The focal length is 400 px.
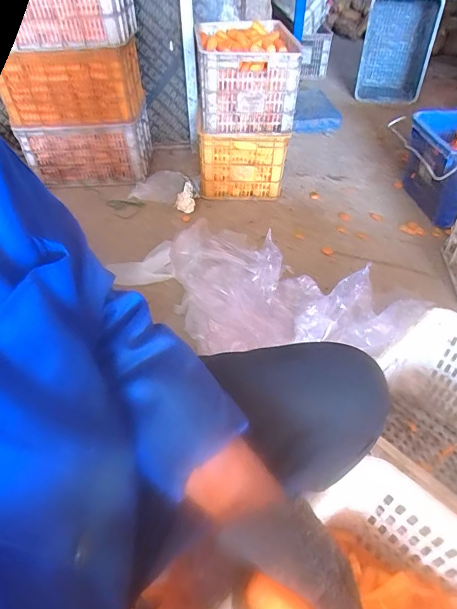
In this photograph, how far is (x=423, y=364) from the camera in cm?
89.7

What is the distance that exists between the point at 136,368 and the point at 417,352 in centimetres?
73.3

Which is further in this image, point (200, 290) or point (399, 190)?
point (399, 190)

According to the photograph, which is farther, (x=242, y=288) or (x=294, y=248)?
(x=294, y=248)

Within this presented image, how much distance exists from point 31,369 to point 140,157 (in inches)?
68.62

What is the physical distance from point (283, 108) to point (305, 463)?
140.5cm

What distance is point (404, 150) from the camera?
1825 millimetres

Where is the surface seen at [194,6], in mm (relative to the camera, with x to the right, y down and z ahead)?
(-161, -1390, 1862)

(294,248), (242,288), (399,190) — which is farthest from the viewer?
(399,190)

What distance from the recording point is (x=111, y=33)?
1499 mm

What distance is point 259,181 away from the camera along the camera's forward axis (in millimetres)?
1645

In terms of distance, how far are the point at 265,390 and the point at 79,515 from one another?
0.250 meters

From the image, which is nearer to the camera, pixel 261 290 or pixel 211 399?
pixel 211 399

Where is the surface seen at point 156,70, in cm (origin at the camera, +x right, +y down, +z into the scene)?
(-35.7, -116.2, 198.6)

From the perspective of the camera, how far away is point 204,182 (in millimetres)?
1657

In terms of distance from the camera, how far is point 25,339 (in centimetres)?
23.8

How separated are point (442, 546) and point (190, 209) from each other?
4.674 ft

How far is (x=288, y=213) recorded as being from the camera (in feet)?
5.558

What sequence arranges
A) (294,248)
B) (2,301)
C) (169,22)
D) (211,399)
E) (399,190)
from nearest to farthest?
1. (2,301)
2. (211,399)
3. (294,248)
4. (399,190)
5. (169,22)

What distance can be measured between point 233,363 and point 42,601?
30.7 cm

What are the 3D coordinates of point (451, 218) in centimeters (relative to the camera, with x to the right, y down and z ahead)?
(79.2, -30.5, 141.9)

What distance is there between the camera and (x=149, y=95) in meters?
2.022

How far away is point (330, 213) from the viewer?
1.664m
